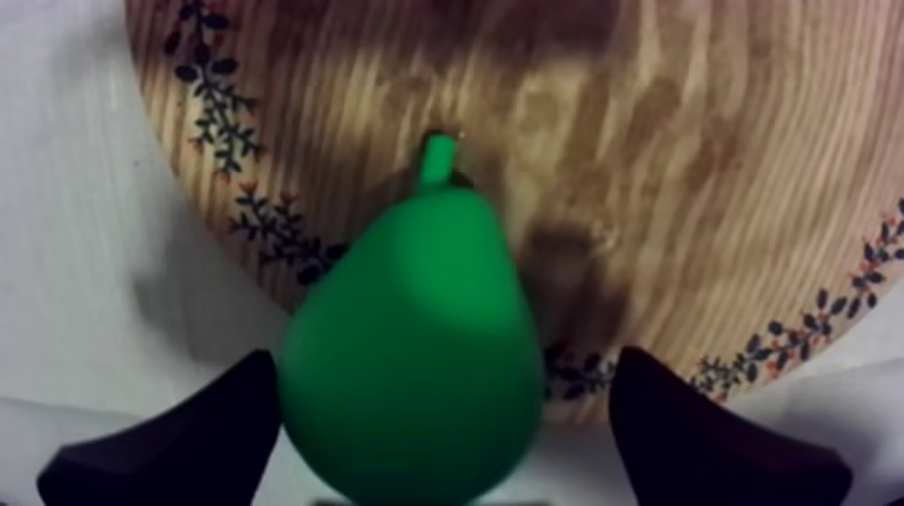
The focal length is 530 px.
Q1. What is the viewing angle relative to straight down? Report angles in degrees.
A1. 22

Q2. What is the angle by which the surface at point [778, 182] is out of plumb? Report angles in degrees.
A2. 87

